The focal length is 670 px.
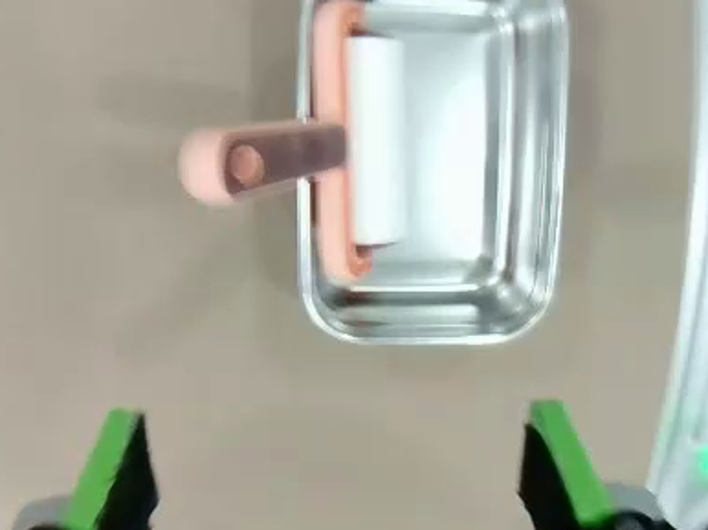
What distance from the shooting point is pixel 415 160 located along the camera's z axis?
364 millimetres

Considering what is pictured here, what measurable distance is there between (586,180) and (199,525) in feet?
1.077

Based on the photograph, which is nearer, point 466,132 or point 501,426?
point 466,132

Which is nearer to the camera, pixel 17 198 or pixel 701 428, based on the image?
pixel 17 198

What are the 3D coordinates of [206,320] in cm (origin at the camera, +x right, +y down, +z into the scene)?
(-8.5, 3.2, 37.7)

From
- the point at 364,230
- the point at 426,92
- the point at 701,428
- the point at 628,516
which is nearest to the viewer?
the point at 628,516

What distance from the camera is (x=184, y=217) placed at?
1.185 ft

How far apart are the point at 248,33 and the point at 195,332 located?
17.2 centimetres

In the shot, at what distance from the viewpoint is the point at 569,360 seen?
402mm

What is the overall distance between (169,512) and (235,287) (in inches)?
6.47

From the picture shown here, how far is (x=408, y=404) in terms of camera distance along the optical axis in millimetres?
401

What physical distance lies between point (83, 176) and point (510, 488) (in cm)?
33.4

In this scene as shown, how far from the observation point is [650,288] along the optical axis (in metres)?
0.396

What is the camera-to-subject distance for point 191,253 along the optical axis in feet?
1.203

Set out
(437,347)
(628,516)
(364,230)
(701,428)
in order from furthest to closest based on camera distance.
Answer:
(701,428), (437,347), (364,230), (628,516)

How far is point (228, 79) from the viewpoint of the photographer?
1.132ft

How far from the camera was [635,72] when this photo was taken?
36.2 centimetres

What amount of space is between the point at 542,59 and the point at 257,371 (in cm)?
23.6

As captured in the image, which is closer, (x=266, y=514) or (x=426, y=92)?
(x=426, y=92)

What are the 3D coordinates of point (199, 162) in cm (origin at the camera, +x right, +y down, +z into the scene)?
(-4.8, -3.1, 19.9)

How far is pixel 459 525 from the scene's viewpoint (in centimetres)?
42.7

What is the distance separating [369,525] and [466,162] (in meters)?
0.243

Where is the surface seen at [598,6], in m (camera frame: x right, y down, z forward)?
(0.144, -0.149, 0.351)
